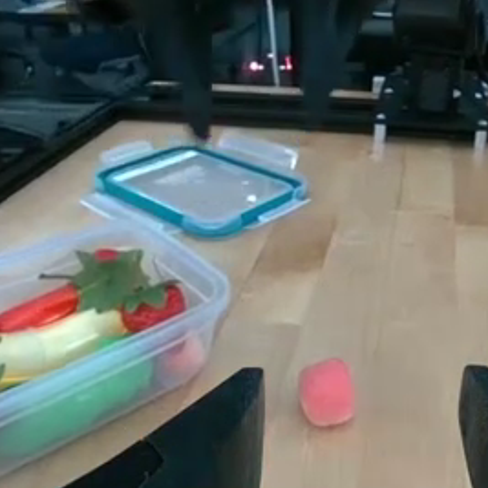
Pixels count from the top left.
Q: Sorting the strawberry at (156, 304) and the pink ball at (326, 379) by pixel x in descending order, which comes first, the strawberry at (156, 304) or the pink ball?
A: the pink ball
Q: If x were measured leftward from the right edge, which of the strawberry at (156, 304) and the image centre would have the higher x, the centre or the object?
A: the object
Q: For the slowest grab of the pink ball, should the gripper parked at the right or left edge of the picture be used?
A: left
